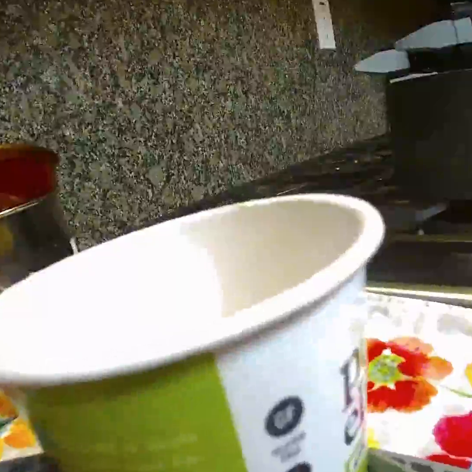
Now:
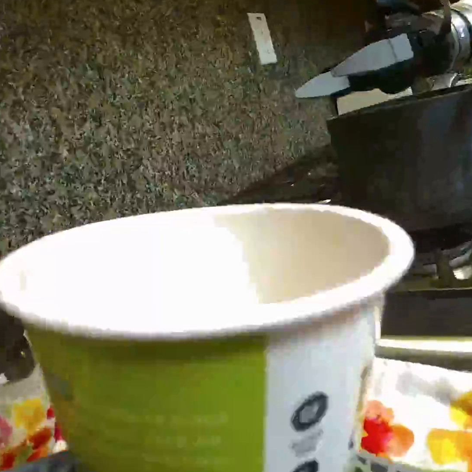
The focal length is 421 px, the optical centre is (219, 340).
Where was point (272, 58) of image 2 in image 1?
[331, 44]
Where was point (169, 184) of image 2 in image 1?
[217, 151]
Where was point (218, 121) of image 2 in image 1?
[272, 97]
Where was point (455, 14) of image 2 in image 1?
out of view
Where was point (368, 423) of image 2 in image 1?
[406, 354]
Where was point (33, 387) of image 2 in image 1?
hidden
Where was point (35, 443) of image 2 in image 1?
hidden
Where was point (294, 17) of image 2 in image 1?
[357, 8]
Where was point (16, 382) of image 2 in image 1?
hidden
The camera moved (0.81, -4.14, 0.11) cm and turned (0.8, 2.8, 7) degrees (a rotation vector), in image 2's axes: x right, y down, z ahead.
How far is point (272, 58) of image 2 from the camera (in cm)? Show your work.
In image 1: (331, 44)
Lens distortion: too large to triangulate
Estimated depth ~ 90.6 cm
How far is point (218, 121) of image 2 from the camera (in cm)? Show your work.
In image 1: (272, 97)
Lens distortion: too large to triangulate
Estimated depth ~ 77.4 cm
